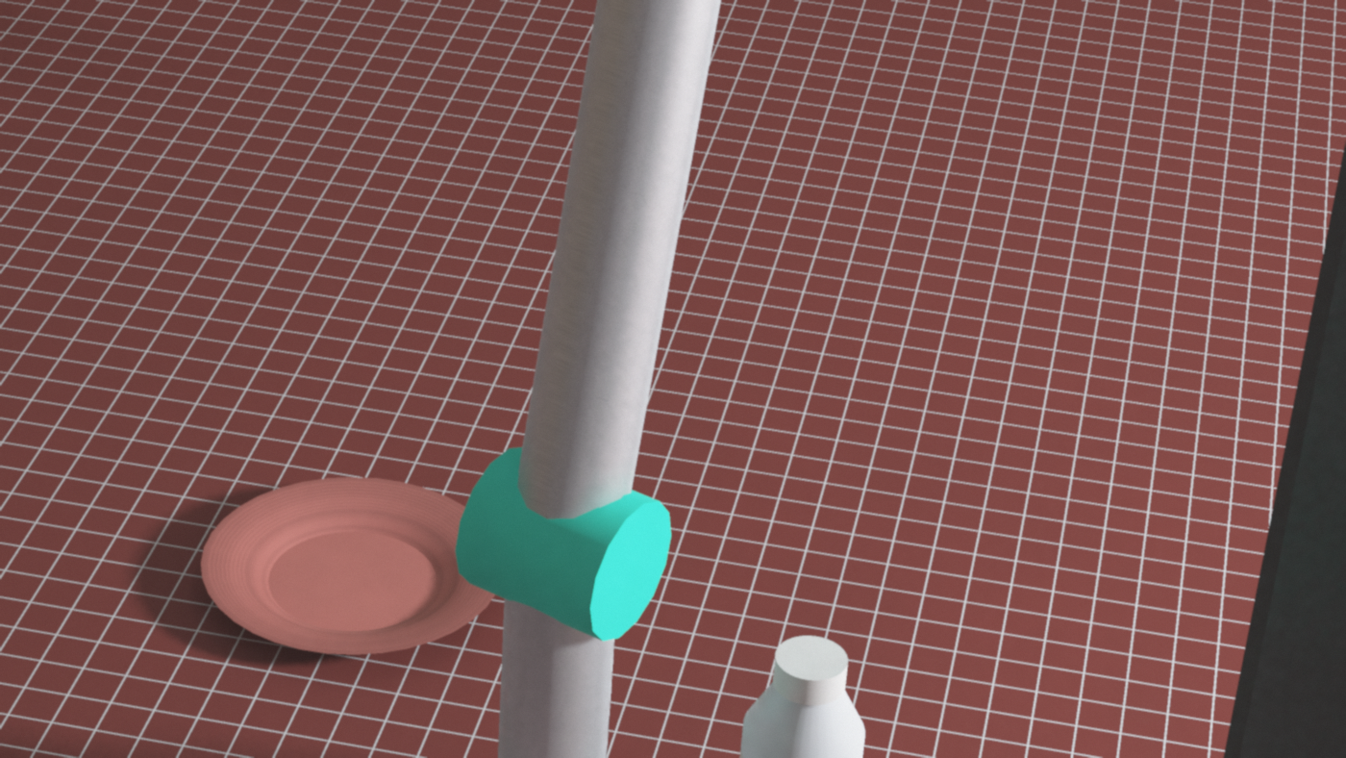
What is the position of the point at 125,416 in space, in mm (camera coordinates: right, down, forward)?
(-283, 20, 1654)

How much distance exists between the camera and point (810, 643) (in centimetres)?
132.6

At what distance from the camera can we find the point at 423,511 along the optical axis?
1578 millimetres

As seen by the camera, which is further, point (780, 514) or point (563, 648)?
point (780, 514)

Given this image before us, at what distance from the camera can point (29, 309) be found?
1.74 meters

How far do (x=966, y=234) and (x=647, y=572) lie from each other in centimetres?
63.3

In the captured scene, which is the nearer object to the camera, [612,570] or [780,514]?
[612,570]

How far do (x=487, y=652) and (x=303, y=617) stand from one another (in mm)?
90

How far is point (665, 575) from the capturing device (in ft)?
5.14

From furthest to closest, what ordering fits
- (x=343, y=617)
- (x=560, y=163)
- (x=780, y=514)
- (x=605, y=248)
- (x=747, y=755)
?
(x=560, y=163) > (x=780, y=514) > (x=343, y=617) > (x=747, y=755) > (x=605, y=248)

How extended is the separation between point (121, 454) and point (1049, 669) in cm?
48.1

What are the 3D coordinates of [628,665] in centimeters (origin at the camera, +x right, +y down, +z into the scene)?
(-2.1, 13.5, 150.4)

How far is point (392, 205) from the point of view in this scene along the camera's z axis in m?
1.86

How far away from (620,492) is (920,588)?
345mm

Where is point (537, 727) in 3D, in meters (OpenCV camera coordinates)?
(-0.055, 0.143, 1.308)

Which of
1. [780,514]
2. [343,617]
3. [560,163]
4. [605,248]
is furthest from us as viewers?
[560,163]

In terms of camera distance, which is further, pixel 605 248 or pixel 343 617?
pixel 343 617

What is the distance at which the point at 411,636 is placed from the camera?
1491 millimetres

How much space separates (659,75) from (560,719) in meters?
0.28

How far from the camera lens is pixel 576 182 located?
1.22 m

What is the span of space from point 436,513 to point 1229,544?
40.0 centimetres

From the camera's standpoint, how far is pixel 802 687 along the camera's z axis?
1307 millimetres

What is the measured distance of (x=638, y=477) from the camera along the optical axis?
1636 mm
